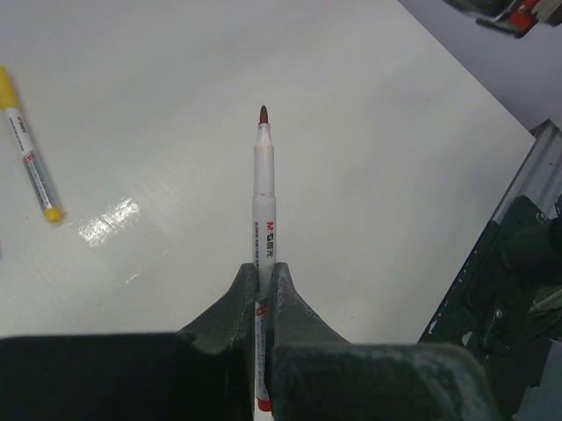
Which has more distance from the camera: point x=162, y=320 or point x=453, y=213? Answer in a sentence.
I think point x=453, y=213.
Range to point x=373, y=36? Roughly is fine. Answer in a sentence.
That's 0.49 meters.
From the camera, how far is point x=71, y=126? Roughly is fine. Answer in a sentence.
Point x=71, y=126 sits about 0.28 meters away.
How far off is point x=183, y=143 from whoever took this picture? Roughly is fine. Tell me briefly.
Roughly 0.31 meters.
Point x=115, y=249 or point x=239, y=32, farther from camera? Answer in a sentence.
Point x=239, y=32 is more distant.
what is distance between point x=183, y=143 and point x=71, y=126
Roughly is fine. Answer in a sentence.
It comes to 0.09 meters.
